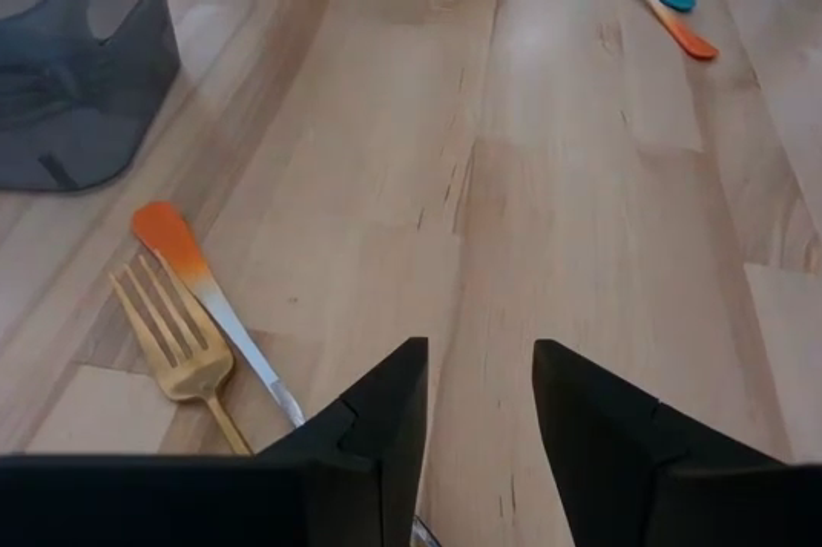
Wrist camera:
Distance from the end of the fingers to the grey bin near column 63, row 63, please. No need to be exact. Answer: The Euclidean distance from the gripper fingertips to the grey bin is 202 mm.
How far forward, along the gripper's axis, is the golden fork near column 189, row 373 from the tips of the jaws? No need to be exact. Answer: The forward offset of the golden fork near column 189, row 373 from the gripper's fingertips along the approach axis is 64 mm.
Operator question: how far should I jog the arm left/right and up/down to center on the golden fork near column 189, row 373? No need to be exact. Answer: Before approaching the golden fork near column 189, row 373, the arm must first move 105 mm left and 40 mm down.
